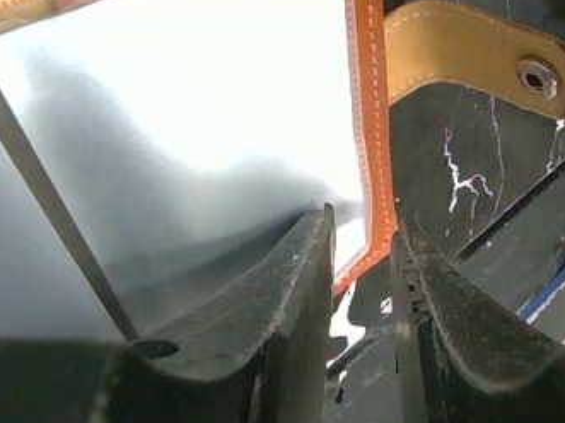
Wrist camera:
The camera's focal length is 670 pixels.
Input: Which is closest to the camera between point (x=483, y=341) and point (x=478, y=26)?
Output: Point (x=483, y=341).
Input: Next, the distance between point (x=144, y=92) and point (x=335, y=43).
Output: 1.5 in.
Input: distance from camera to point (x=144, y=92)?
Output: 4.1 in.
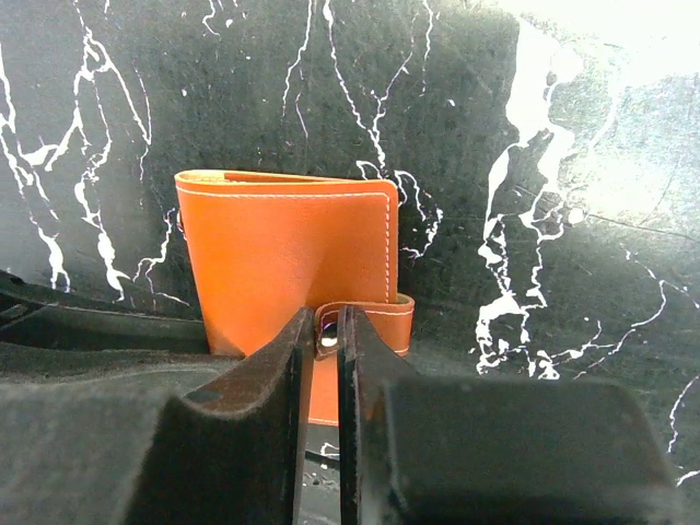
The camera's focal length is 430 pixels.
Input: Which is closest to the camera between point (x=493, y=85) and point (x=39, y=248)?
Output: Point (x=493, y=85).
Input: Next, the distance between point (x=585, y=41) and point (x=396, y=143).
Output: 2.2 in.
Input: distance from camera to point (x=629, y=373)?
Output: 5.8 in.
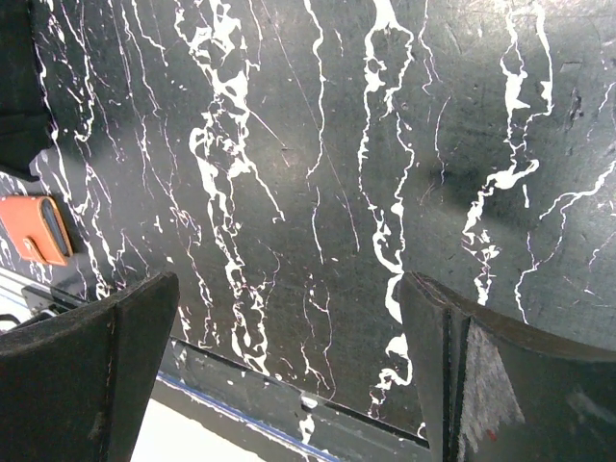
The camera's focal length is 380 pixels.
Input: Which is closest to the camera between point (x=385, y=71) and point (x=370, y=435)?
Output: Point (x=385, y=71).
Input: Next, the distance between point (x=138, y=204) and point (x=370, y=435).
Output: 10.9 in.
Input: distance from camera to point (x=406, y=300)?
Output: 5.5 in.
